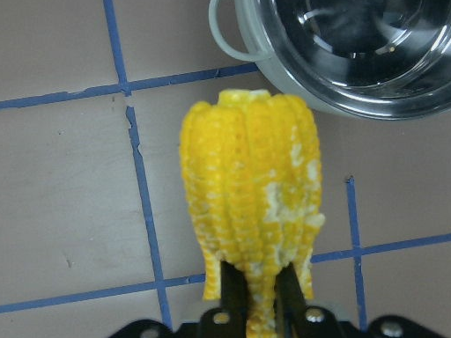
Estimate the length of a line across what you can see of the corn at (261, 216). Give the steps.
Real size ≈ 4.5 cm
Opposite edges: (192, 221), (319, 213)
Apparent size = √((319 − 192)² + (221 − 213)²) = 127 px
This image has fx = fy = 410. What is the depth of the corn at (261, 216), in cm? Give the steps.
Depth = focal length × real size / apparent size = 410 × 4.5 / 127 = 14.5 cm
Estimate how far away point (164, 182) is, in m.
0.47
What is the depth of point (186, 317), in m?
0.12
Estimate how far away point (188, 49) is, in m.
0.45
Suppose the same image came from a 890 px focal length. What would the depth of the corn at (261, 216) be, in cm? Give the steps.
Depth = focal length × real size / apparent size = 890 × 4.5 / 127 = 31.5 cm
